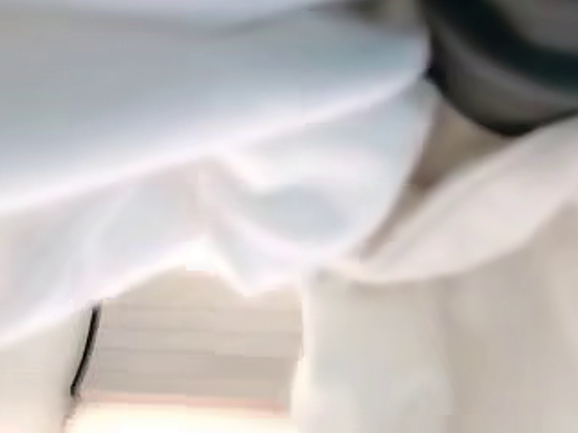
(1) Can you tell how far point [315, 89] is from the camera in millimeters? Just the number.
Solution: 74
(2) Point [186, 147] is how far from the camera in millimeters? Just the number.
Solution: 76
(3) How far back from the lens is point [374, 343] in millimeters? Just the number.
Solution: 144
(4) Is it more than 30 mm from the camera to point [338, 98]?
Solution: yes
